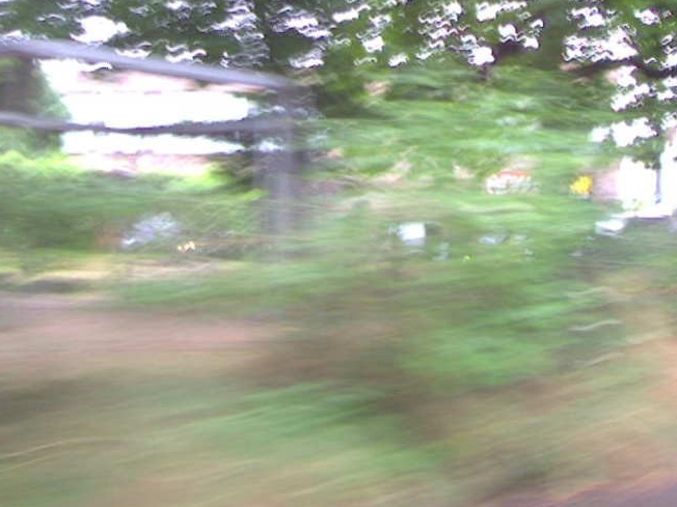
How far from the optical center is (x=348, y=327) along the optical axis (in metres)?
6.45

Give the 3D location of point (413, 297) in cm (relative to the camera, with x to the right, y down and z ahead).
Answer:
(40, 22, 553)

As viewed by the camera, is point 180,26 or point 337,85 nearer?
point 180,26

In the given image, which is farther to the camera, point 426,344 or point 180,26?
point 180,26

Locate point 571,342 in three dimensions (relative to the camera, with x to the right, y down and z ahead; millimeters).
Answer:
(1509, 555, 6757)

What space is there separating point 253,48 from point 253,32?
24 centimetres

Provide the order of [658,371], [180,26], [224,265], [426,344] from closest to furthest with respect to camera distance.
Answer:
[426,344]
[224,265]
[658,371]
[180,26]

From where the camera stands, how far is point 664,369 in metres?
6.88

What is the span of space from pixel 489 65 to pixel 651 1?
10.3 metres

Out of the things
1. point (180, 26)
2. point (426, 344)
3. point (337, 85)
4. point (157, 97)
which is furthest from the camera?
point (157, 97)

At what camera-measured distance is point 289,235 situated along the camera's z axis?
5.19m

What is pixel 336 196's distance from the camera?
18.5 feet

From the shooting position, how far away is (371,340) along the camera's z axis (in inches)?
235

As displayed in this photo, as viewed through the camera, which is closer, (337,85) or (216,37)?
(216,37)

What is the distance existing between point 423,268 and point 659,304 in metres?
3.23

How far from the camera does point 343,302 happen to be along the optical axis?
19.7ft

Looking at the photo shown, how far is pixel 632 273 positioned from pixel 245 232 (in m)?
3.85

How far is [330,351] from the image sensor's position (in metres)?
5.98

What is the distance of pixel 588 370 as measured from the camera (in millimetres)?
6492

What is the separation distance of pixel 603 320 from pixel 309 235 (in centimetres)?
224

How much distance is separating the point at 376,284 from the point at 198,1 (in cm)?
1090

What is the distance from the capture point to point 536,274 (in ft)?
18.9

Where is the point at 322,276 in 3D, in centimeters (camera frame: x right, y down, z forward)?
(-9, 11, 554)
